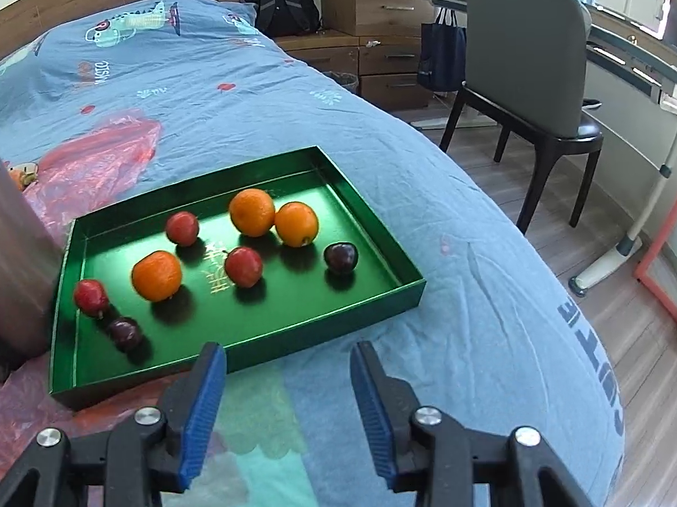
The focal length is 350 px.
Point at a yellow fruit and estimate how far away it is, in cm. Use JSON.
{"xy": [295, 219], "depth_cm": 29.7}
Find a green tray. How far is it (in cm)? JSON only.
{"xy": [298, 305], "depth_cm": 27.6}
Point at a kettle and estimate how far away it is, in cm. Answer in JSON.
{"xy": [2, 242], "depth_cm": 20.6}
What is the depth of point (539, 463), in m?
0.052
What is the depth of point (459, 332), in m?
0.233
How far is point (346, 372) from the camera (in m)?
0.231
